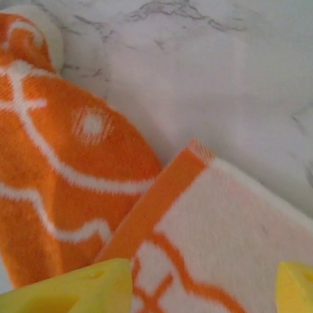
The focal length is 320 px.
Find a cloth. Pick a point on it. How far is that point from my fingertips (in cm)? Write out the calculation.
Where the fingertips would meet: pixel (203, 275), depth: about 9.3 cm
Cloth: pixel (32, 159), depth: about 16.5 cm
Forward = object depth - fingertip depth = 16.5 - 9.3 = 7.2 cm
Right of the fingertips: about -8.8 cm
Down from the fingertips: about -3.3 cm
Distance = sqrt(forward^2 + right^2 + down^2) = sqrt(7.2^2 + (-8.8)^2 + (-3.3)^2) = 11.8 cm
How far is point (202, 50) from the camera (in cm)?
16.8
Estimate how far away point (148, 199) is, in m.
0.16
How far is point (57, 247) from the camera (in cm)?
17.6
